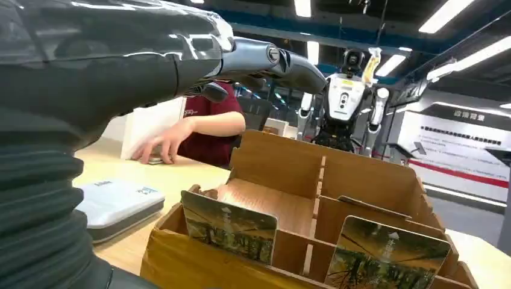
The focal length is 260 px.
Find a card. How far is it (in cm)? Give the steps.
Pixel: (387, 257)
Endpoints: (335, 249), (434, 276)
Size in the image = √((434 - 335)² + (276 - 249)²) = 103 px
Physical size ≈ 5.3 cm
Depth = focal length · physical size / size in the image = 260 · 5.3 / 103 = 13.4 cm
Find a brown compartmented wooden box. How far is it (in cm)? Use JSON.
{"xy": [291, 174], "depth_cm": 28.9}
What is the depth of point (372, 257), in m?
0.140
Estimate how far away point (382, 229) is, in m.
0.131
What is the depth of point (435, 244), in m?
0.130
